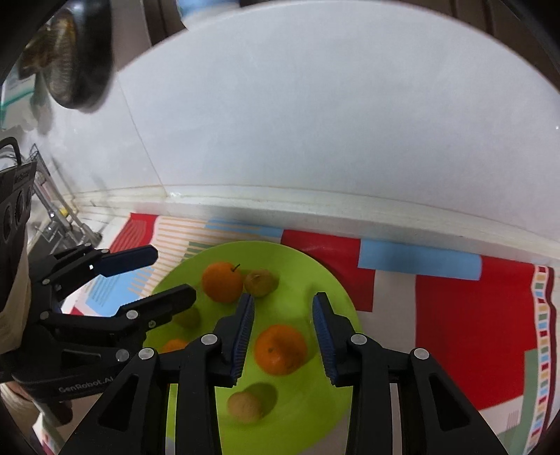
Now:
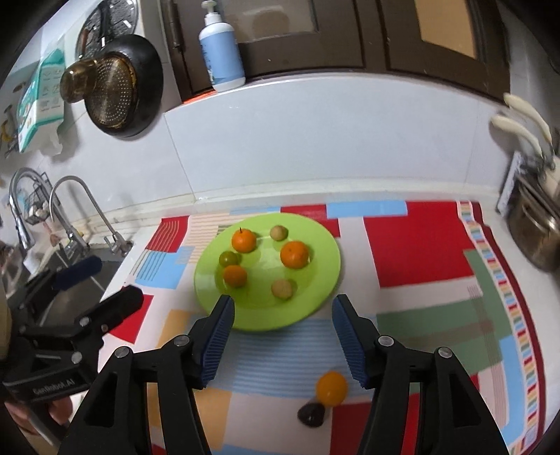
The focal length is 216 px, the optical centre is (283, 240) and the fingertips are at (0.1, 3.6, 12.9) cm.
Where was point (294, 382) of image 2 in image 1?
out of view
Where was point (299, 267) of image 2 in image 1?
[283, 373]
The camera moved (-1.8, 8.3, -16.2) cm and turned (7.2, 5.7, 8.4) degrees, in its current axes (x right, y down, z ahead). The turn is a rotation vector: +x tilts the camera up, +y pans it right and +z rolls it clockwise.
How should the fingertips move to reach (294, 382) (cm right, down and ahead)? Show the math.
In image 1: out of view, so can't triangulate
Depth by eye ≈ 19.6 cm
Right of the camera ≈ 1.3 cm
Down from the camera ≈ 15.2 cm
Offset = (right, down, depth) - fingertips = (1.3, 15.2, 19.6) - (0.1, 3.6, 12.9) = (1.2, 11.6, 6.7) cm
Between the fingers? no
